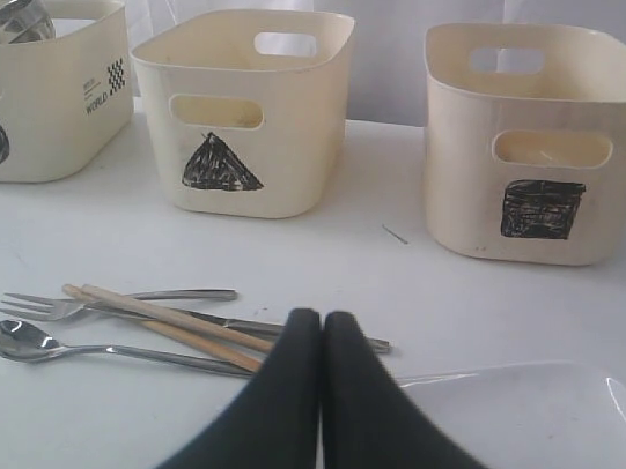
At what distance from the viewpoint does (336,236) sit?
505 mm

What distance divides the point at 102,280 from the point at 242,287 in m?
0.112

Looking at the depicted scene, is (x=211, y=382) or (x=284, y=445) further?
(x=211, y=382)

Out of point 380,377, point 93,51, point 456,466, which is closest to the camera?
point 456,466

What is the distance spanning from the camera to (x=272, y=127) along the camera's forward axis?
458 millimetres

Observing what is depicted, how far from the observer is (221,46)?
664 mm

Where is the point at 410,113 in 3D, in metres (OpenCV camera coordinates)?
(0.135, -0.168, 0.783)

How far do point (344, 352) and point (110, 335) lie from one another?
34.1 cm

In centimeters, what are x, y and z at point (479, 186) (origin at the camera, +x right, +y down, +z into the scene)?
(12.3, -3.5, 41.8)

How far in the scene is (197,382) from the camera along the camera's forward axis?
36.5cm

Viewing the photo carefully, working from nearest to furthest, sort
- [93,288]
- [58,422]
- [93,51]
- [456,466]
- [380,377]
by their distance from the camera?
1. [456,466]
2. [380,377]
3. [58,422]
4. [93,288]
5. [93,51]

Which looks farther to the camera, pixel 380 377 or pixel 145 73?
pixel 145 73

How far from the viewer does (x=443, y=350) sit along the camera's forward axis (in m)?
0.383

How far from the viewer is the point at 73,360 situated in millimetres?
383

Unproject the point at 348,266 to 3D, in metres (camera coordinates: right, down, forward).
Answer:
(0.029, 0.026, 0.466)

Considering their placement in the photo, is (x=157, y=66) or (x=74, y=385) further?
(x=157, y=66)

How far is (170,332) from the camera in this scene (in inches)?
15.60

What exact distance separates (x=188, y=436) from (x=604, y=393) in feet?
0.801

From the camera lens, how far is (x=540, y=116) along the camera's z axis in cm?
36.8

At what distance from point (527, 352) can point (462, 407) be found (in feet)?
0.233

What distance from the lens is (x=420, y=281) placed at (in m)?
0.448

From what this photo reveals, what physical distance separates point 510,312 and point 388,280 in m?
0.093

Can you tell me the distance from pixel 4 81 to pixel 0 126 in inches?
1.92
